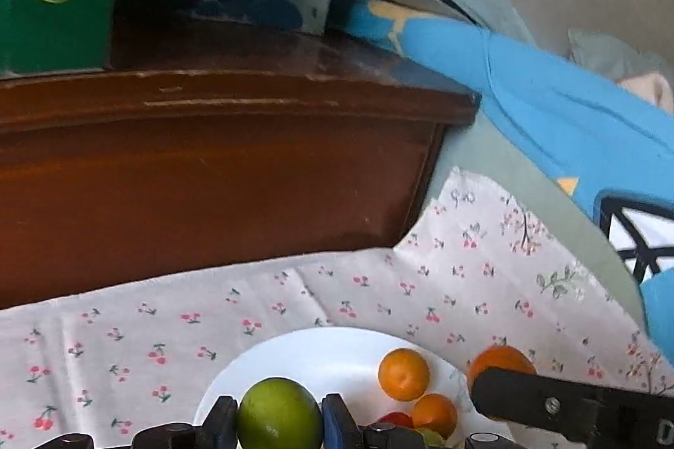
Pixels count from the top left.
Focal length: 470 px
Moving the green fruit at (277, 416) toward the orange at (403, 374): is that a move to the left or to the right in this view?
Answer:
right
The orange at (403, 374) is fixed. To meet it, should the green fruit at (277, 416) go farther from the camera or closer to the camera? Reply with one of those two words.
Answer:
farther
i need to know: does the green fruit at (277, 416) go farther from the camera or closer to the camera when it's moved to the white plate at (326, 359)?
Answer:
farther
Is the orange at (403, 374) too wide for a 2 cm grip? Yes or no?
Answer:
yes
